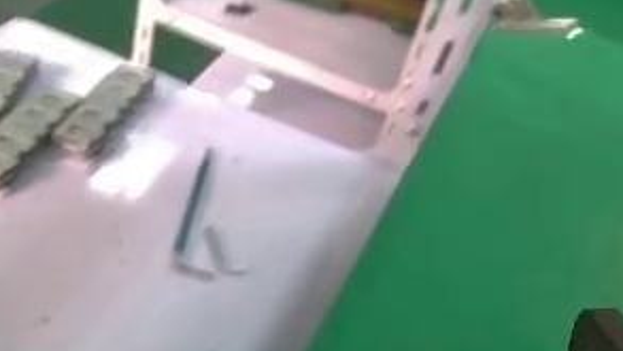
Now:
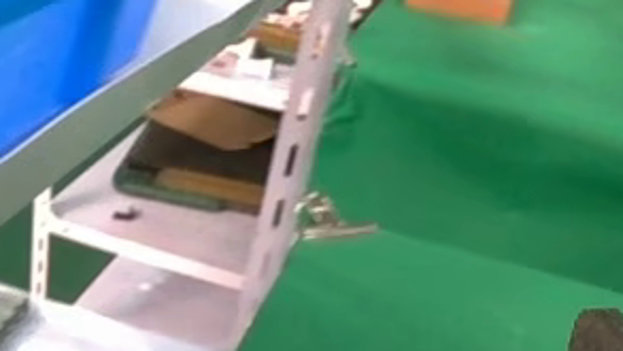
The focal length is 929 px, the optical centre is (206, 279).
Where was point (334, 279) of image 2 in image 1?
[531, 82]
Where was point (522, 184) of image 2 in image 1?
out of view
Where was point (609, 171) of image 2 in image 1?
out of view
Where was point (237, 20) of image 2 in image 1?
out of view
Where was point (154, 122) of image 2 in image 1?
out of view
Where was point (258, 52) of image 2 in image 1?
out of view
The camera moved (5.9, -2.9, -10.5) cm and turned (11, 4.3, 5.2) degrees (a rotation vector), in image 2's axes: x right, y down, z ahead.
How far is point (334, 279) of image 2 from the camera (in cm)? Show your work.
In image 1: (531, 82)
Lens distortion: small
Corrected for the turn = (531, 82) rotated by (-11, -4.3, -5.2) degrees = (438, 241)
Parallax in x = 438 − 334 = 104 px
Pixels from centre = 438 − 206 = 232 px
Depth = (focal length × move right − pixels from centre × move ahead) ÷ parallax = (929 × 5.9 − 232 × (-10.5)) ÷ 104 = (5481.1 − (-2436)) ÷ 104 = 7917.1 ÷ 104 = 76.1 cm
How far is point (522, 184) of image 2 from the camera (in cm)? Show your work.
In image 1: out of view, so can't triangulate
Depth ≈ 129.8 cm
